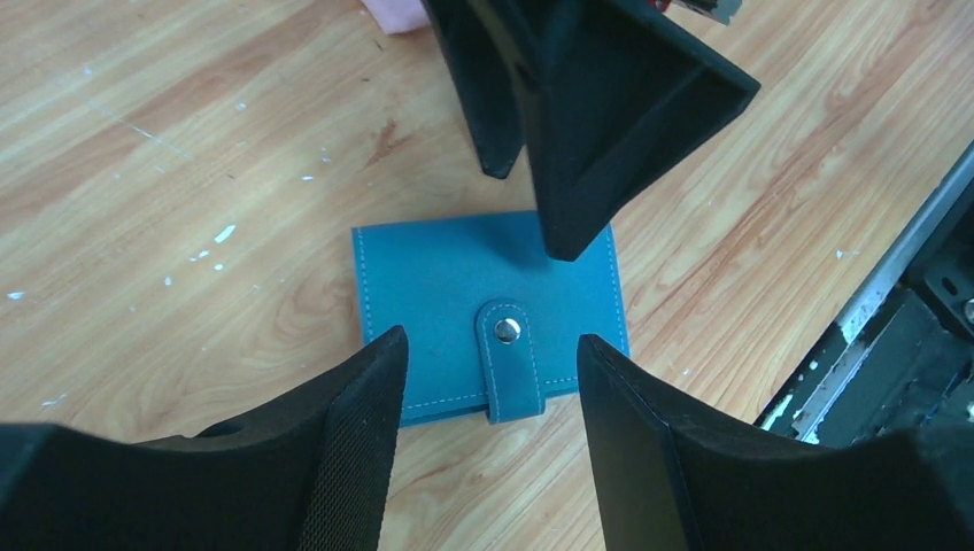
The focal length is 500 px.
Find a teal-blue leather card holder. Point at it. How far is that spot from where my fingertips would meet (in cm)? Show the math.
Where the fingertips would meet: at (493, 342), depth ≈ 14.9 cm
Teal-blue leather card holder: at (495, 307), depth ≈ 18.6 cm
Ahead = object depth - fingertip depth = 18.6 - 14.9 = 3.7 cm
Right of the fingertips ≈ 0.1 cm
Down from the fingertips ≈ -0.9 cm
Straight-line distance = √(ahead² + right² + down²) = √(3.7² + 0.1² + (-0.9)²) = 3.8 cm
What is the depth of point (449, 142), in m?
0.22
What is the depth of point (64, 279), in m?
0.18
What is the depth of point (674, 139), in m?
0.15
